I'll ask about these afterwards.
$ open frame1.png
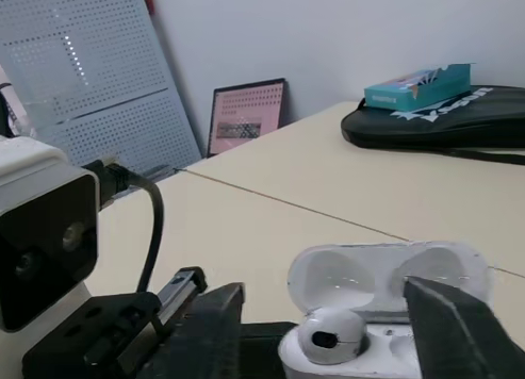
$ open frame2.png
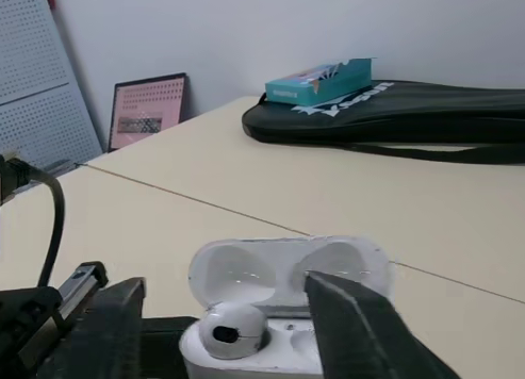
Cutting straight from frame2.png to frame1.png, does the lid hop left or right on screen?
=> right
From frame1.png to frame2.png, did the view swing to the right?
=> yes
